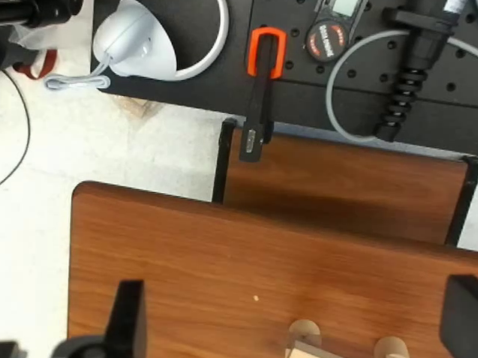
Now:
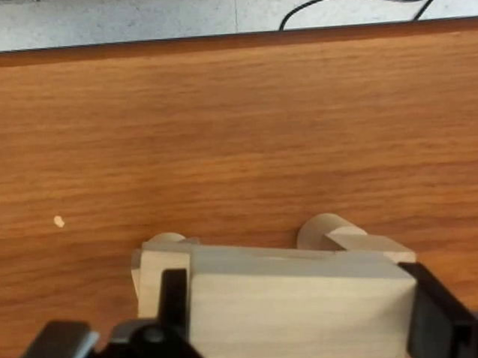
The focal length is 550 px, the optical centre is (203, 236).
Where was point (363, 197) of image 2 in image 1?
[418, 335]
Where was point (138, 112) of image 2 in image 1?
[311, 262]
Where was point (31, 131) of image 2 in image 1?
[256, 255]
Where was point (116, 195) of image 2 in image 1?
[287, 295]
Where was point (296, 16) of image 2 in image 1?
out of view
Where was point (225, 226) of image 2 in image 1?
[338, 326]
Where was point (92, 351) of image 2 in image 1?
on the gripper
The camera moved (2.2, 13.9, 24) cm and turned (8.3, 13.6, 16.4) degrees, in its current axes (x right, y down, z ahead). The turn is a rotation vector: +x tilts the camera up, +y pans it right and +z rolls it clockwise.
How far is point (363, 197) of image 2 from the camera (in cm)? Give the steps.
Same point in image 1: (418, 335)
Lens distortion: small
Without the rotation = (418, 335) rotated by (-8.3, -13.6, -16.4) degrees = (312, 364)
Shift in y = 364 − 197 = 167 px
Pixels from centre = 364 − 236 = 128 px
Depth = (focal length × move down − pixels from centre × move ahead) ÷ shift = (550 × 13.9 − 128 × 24) ÷ 167 = (7645 − 3072) ÷ 167 = 4573 ÷ 167 = 27.4 cm
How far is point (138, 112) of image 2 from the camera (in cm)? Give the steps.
Same point in image 1: (311, 262)
Lens distortion: small
Without the rotation = (311, 262) rotated by (-8.3, -13.6, -16.4) degrees = (196, 328)
Shift in y = 328 − 112 = 216 px
Pixels from centre = 328 − 236 = 92 px
Depth = (focal length × move down − pixels from centre × move ahead) ÷ shift = (550 × 13.9 − 92 × 24) ÷ 216 = (7645 − 2208) ÷ 216 = 5437 ÷ 216 = 25.2 cm
